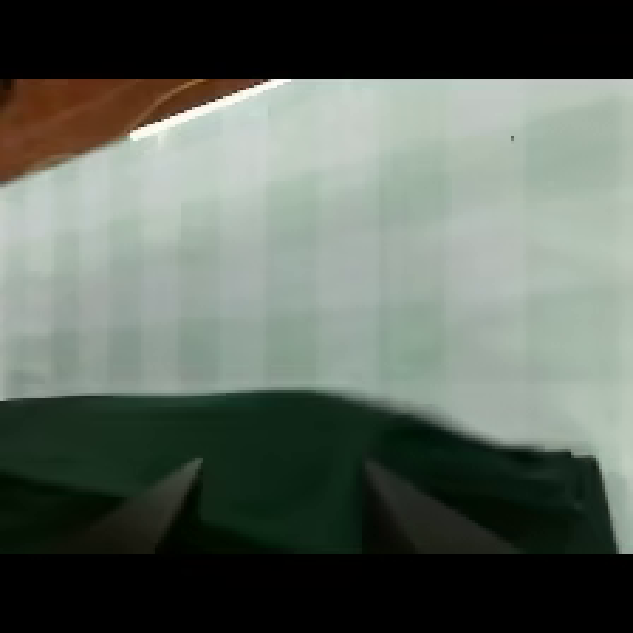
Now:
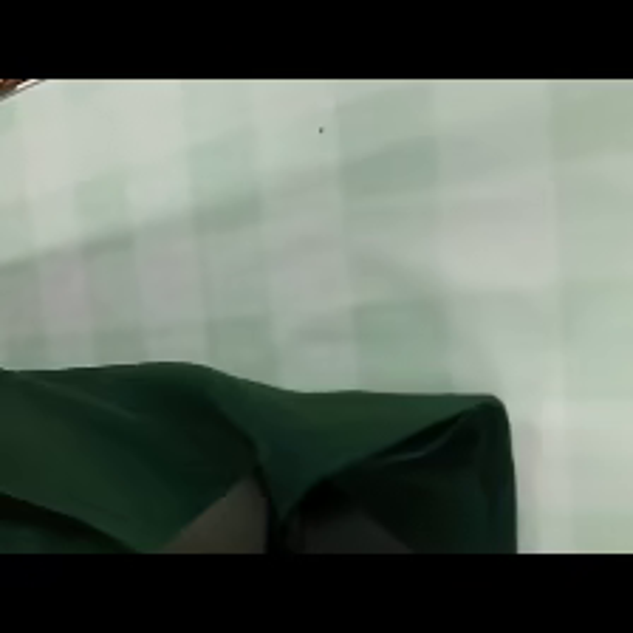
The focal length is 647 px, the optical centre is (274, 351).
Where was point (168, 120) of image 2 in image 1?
[361, 121]
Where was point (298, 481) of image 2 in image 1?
on the gripper
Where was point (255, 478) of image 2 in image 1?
on the gripper
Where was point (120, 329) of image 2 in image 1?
[287, 304]
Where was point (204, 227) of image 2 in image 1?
[385, 214]
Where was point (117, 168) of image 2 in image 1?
[305, 162]
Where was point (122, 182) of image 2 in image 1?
[309, 174]
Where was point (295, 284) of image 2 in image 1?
[470, 264]
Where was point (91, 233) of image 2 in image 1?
[272, 218]
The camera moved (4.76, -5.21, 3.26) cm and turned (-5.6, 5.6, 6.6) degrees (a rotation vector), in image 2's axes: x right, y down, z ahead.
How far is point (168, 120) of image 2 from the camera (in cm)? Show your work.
Same point in image 1: (361, 121)
Lens distortion: small
Without the rotation = (361, 121) rotated by (5.6, -5.6, -6.6) degrees = (268, 44)
Disparity in x = 268 - 168 = 100 px
Pixels from centre = 268 - 274 = -6 px
Depth = (focal length * move right - pixels from centre * move ahead) / disparity = (647 * 4.76 - (-6) * 3.26) / 100 = (3079.72 - (-19.56)) / 100 = 3099.28 / 100 = 31.0 cm
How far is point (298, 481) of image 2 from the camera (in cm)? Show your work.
Same point in image 1: it moves with the camera, so can't triangulate
Depth by eye ≈ 17.5 cm
